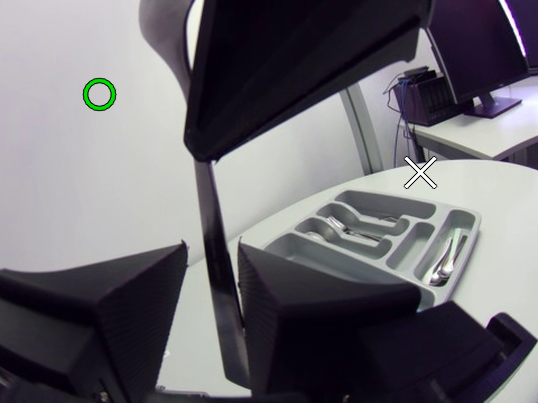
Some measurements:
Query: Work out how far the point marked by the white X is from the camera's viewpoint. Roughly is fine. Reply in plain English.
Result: Depth: 647 millimeters.
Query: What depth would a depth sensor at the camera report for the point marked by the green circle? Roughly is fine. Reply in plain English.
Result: It's roughly 498 millimeters from the lens.
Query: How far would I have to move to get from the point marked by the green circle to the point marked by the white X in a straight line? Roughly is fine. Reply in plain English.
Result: Just about 908 millimeters.
